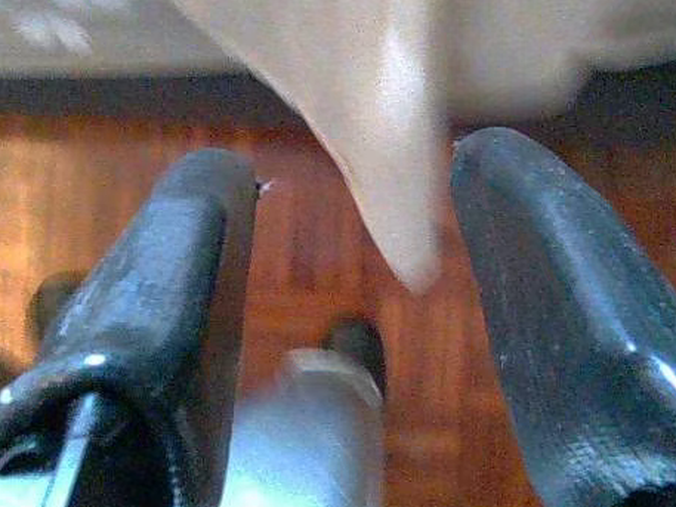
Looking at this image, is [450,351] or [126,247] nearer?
[126,247]

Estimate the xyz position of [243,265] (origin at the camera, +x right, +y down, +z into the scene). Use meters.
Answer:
(-0.013, 0.002, 0.080)

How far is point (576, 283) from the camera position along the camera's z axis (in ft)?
0.204

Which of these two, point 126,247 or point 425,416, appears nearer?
point 126,247

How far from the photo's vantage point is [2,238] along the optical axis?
70.0 centimetres

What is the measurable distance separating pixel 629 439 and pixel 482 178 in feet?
0.135

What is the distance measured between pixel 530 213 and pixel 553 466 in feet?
0.095

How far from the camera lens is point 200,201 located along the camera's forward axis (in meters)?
0.072

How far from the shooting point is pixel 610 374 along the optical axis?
0.058 m

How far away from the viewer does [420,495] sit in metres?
0.679

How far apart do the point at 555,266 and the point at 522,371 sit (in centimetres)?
1.6

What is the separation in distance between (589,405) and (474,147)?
4.6 cm

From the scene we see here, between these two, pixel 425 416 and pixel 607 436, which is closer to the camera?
pixel 607 436

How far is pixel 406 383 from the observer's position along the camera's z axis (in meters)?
0.673

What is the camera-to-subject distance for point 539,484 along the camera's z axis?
7.0 cm

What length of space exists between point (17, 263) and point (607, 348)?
75.4 cm

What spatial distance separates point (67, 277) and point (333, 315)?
0.308 metres

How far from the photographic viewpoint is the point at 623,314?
0.058m

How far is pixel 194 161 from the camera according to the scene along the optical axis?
0.083 m

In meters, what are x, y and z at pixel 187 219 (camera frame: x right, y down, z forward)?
(-0.017, -0.004, 0.068)

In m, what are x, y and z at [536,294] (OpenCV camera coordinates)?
(0.023, 0.005, 0.069)
